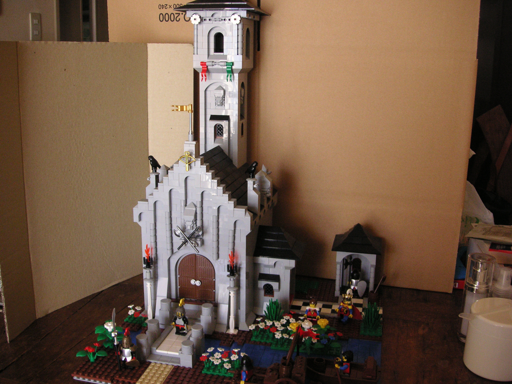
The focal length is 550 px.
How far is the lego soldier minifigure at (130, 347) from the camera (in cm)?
71.9
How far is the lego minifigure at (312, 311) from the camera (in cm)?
81.8
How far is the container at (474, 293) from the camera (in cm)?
82.0
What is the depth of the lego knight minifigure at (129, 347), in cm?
71.9
